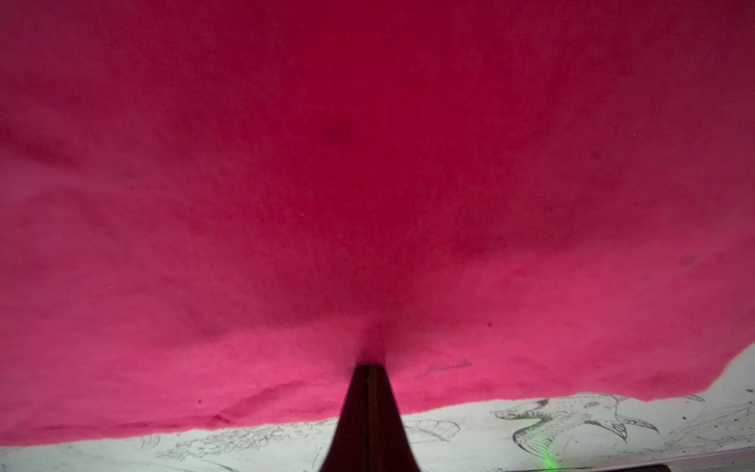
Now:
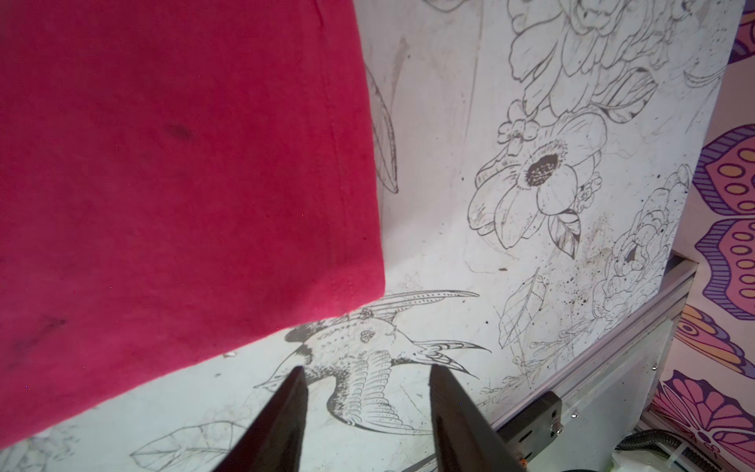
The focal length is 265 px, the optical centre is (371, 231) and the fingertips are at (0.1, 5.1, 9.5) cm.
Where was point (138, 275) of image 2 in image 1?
[536, 344]
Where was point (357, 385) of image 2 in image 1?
[547, 427]
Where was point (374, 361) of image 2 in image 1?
[576, 418]
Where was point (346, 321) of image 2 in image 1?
[590, 394]
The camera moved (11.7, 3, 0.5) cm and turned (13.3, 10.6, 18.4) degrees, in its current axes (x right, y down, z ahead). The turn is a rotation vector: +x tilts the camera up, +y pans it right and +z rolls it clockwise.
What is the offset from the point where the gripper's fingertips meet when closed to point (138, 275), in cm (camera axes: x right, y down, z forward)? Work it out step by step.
Match in image 1: (536, 344)
Lens distortion: small
Without the rotation = (536, 344) rotated by (-13.3, -10.6, -18.4) degrees = (523, 354)
Disparity in x = 523 - 138 = 385 px
Pixels from centre = 523 - 371 = 152 px
Depth = (focal length * move right - pixels from centre * move ahead) / disparity = (265 * 11.7 - 152 * 0.5) / 385 = (3100.5 - 76) / 385 = 3024.5 / 385 = 7.9 cm
Right of the camera = (x - centre x) * depth / focal length = (138 - 371) * 7.9 / 265 = -6.9 cm
Down from the camera = (y - centre y) * depth / focal length = (275 - 231) * 7.9 / 265 = 1.3 cm
From the fingertips = (right, down, depth) - fingertips = (-6.9, 1.3, 7.9) - (0.1, 5.1, 9.5) = (-7.0, -3.8, -1.6) cm
Is that point where the fingertips would close? no
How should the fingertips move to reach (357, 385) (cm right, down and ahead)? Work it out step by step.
Match in image 1: (547, 427)
Lens distortion: small
Without the rotation = (547, 427) rotated by (-13.3, -10.6, -18.4) degrees = (571, 437)
Disparity in x = 571 - 357 = 214 px
Pixels from centre = 571 - 371 = 200 px
Depth = (focal length * move right - pixels from centre * move ahead) / disparity = (265 * 11.7 - 200 * 0.5) / 214 = (3100.5 - 100) / 214 = 3000.5 / 214 = 14.0 cm
Right of the camera ~ -0.7 cm
Down from the camera ~ 7.6 cm
From the fingertips = (right, down, depth) - fingertips = (-0.7, 7.6, 14.0) - (0.1, 5.1, 9.5) = (-0.8, 2.5, 4.5) cm
Is that point where the fingertips would close? no
